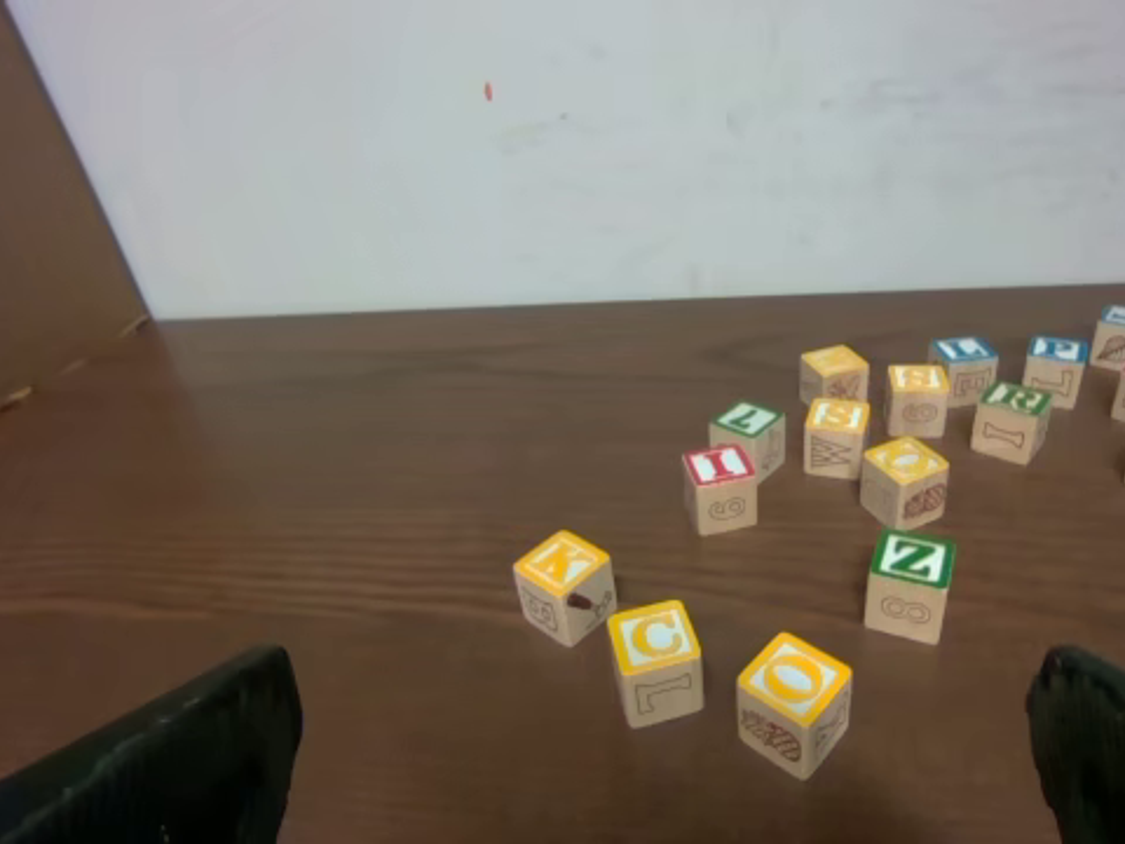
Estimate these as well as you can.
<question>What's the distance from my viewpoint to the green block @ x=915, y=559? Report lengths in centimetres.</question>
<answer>I'd say 30.0 centimetres.</answer>
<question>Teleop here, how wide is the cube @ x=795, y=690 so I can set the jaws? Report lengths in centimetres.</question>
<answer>It's about 3.9 centimetres across.</answer>
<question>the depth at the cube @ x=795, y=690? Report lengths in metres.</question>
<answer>Close to 0.253 metres.</answer>
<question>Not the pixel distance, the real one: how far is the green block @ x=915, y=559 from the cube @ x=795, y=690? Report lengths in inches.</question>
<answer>Straight line: 3.2 inches.</answer>
